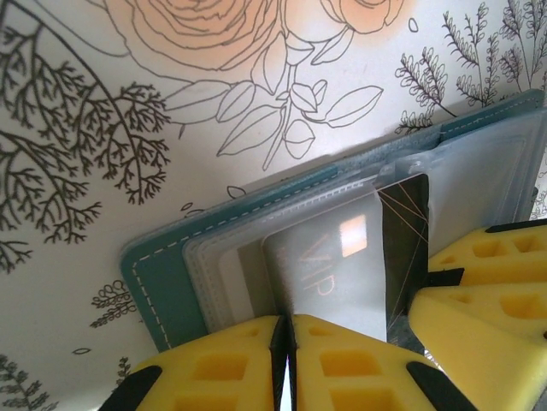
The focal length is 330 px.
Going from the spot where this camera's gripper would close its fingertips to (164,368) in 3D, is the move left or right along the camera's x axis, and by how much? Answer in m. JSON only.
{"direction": "left", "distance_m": 0.023}

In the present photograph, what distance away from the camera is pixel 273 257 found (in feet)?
0.275

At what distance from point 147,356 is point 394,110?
9.5 centimetres

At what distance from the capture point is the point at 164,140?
6.6cm

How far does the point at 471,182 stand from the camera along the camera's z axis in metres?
0.123

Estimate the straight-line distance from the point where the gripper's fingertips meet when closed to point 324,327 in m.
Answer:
0.018

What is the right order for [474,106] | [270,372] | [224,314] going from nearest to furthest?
[270,372]
[224,314]
[474,106]

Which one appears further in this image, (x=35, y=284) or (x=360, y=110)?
(x=360, y=110)

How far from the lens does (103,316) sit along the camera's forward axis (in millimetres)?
73

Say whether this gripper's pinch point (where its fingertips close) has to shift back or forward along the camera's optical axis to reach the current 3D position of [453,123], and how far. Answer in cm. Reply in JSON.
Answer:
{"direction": "forward", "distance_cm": 1.8}

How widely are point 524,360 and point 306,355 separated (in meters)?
0.056

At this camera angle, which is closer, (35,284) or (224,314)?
(35,284)

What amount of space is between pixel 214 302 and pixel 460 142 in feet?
0.304

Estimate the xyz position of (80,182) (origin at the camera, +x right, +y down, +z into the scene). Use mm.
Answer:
(-36, -4, 61)

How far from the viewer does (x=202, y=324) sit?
0.085 meters

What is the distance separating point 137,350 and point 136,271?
0.077 feet

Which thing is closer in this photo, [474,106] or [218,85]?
[218,85]

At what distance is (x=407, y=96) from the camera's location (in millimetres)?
98

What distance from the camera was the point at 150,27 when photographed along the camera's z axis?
0.058m

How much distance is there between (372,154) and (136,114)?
6.4 cm

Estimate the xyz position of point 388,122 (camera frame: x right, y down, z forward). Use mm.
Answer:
(33, -25, 98)

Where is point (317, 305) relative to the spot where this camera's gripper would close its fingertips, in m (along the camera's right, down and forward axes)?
(0.010, -0.006, 0.002)

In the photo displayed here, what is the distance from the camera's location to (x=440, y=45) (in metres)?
0.098

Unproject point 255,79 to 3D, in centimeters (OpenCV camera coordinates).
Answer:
(-0.4, -2.7, 7.2)

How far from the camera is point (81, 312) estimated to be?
70mm

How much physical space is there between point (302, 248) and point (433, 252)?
2.47 inches

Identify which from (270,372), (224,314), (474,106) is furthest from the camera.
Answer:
(474,106)
